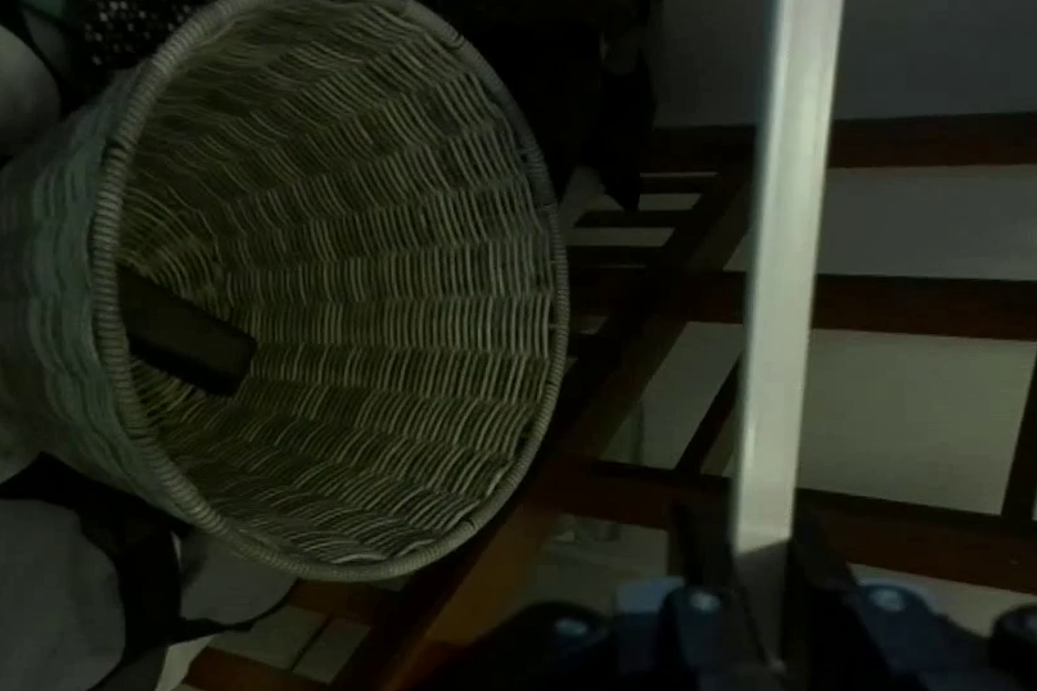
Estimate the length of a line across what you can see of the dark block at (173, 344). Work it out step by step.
Real span ~ 4.7 cm
Edges: (161, 369), (193, 303)
Apparent span = sqrt((193 - 161)**2 + (369 - 303)**2) = 73 px
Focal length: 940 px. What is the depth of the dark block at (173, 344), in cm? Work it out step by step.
Depth = focal length * real span / apparent span = 940 * 4.7 / 73 = 60.5 cm
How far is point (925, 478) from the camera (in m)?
1.008
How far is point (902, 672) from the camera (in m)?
0.105
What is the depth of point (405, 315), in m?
0.601
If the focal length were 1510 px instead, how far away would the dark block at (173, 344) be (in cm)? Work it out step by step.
Depth = focal length * real span / apparent span = 1510 * 4.7 / 73 = 97.2 cm
